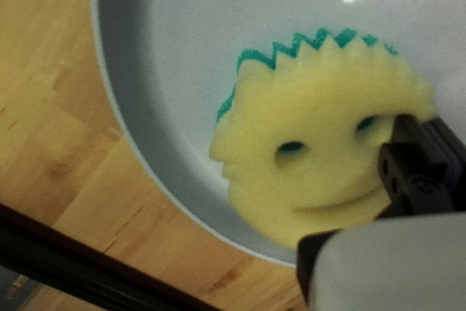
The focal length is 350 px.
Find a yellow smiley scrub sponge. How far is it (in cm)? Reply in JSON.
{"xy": [312, 106], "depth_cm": 14.1}
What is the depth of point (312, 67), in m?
0.134
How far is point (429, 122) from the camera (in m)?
0.141
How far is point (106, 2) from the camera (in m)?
0.135
